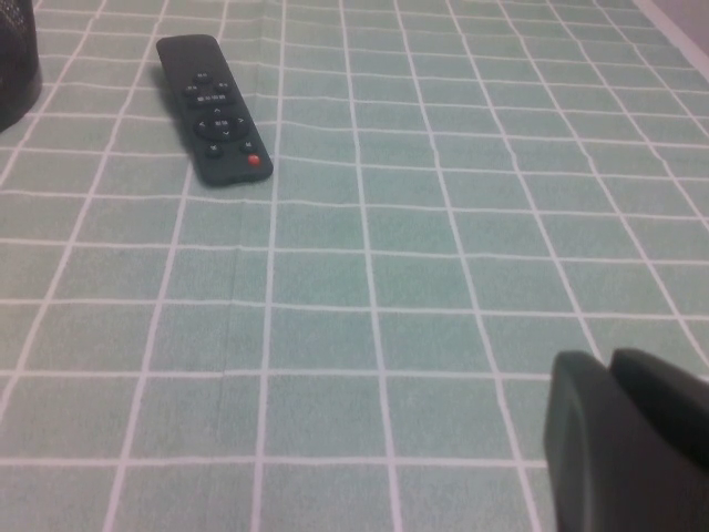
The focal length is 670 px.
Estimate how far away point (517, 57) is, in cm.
55.2
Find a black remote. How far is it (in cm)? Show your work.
Location: (212, 109)
Opposite edges: (182, 119), (243, 99)
Span in pixels = √((243 - 182)² + (119 - 99)²) = 64 px
True span ≈ 4.2 cm
Depth = focal length × true span / span in pixels = 670 × 4.2 / 64 = 44.0 cm
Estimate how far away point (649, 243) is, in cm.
38.2
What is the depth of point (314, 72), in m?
0.501
